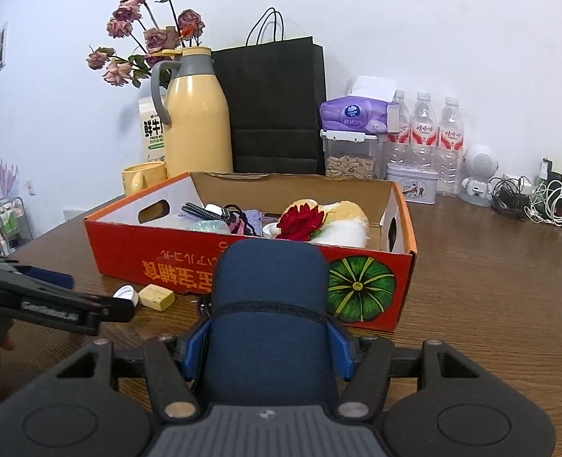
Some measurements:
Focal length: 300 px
Which is closer: pixel (87, 201), pixel (405, 182)?
1. pixel (87, 201)
2. pixel (405, 182)
2
Which is farther out, pixel (68, 178) or pixel (250, 279)?
1. pixel (68, 178)
2. pixel (250, 279)
1
depth of pixel (444, 257)
1. 33 cm
2. 86 cm
3. 53 cm
4. 21 cm
1
